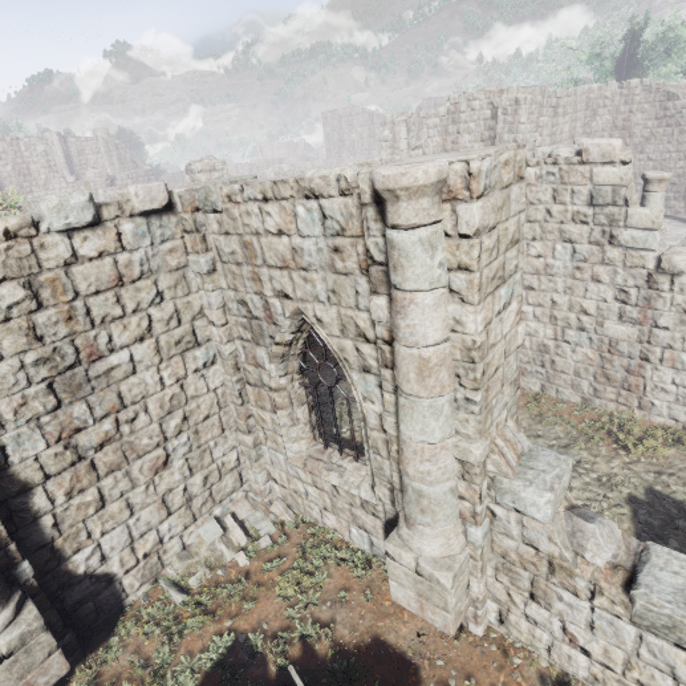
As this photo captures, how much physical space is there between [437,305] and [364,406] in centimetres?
242

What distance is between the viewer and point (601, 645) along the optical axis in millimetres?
5270

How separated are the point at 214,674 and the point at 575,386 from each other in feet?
31.9

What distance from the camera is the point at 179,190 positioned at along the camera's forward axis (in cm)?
656

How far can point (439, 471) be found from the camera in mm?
5137

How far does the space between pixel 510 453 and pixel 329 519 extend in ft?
13.9

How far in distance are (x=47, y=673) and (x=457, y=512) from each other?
601 centimetres

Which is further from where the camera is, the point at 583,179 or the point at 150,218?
the point at 583,179

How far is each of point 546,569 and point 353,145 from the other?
57.1m

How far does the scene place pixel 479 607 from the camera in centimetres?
615

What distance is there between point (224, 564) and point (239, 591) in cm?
75

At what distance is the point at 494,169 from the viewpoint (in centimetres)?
387

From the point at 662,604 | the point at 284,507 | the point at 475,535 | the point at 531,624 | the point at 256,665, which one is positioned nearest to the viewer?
the point at 662,604

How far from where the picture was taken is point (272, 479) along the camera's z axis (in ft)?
29.6

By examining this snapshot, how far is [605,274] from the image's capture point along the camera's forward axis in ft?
30.7

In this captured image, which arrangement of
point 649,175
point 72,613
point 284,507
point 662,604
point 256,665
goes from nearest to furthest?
point 662,604
point 256,665
point 72,613
point 284,507
point 649,175

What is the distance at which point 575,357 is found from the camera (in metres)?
10.6

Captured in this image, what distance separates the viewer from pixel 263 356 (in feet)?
24.2

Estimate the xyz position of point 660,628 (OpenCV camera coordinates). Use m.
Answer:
(3.32, 2.98, 4.63)

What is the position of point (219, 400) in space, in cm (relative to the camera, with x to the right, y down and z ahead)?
(-239, 108, 817)

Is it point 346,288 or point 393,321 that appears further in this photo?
point 346,288

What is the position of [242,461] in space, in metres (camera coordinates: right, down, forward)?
(-2.11, 2.44, 8.91)

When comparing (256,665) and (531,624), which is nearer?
(531,624)
